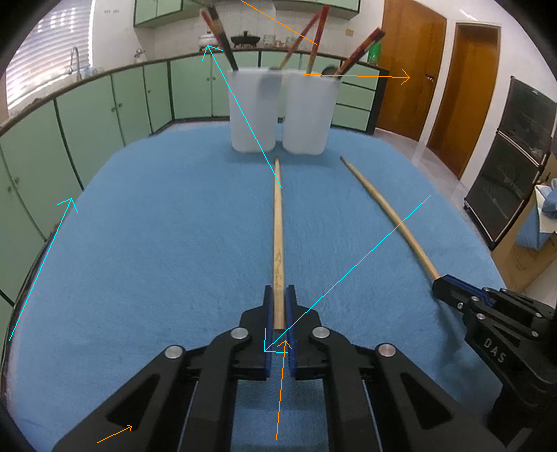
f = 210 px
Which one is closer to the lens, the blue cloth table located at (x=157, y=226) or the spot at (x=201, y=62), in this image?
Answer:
The blue cloth table located at (x=157, y=226).
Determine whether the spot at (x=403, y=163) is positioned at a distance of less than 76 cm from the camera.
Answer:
Yes.
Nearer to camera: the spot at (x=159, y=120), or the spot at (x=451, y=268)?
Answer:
The spot at (x=451, y=268).
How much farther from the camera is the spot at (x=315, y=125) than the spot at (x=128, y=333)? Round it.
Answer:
Approximately 15 cm.
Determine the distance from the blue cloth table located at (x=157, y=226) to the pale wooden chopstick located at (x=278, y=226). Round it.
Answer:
Approximately 12 cm.
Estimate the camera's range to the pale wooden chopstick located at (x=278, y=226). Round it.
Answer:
Approximately 18 cm.
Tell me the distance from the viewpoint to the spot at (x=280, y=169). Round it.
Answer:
Approximately 26 cm.
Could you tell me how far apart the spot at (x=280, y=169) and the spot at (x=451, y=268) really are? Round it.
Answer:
Approximately 24 cm.
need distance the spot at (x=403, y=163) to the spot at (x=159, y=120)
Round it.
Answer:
Approximately 212 cm.
